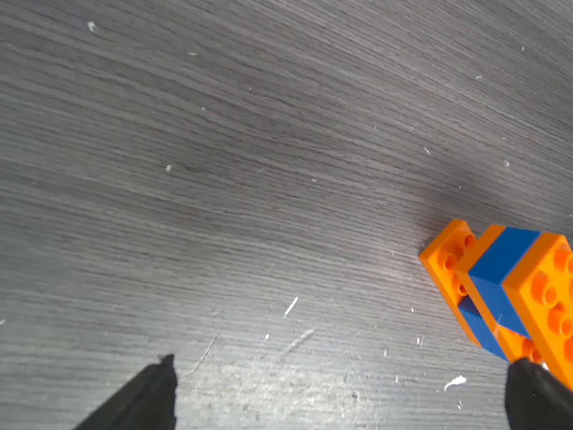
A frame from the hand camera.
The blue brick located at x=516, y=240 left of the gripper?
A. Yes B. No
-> B.
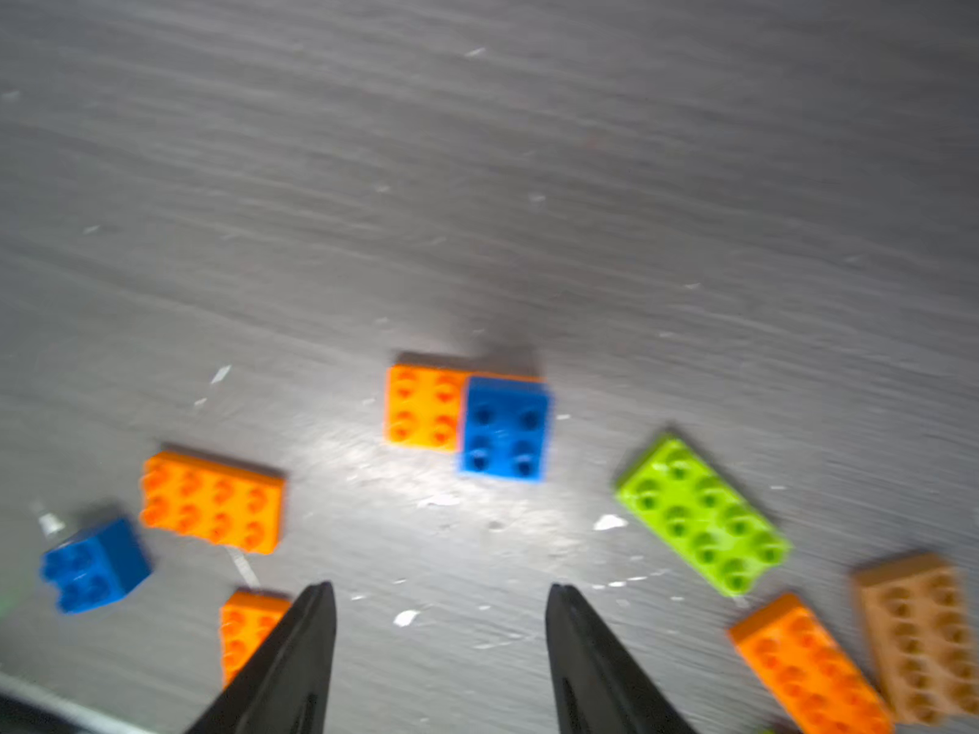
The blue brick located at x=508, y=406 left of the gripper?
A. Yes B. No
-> B.
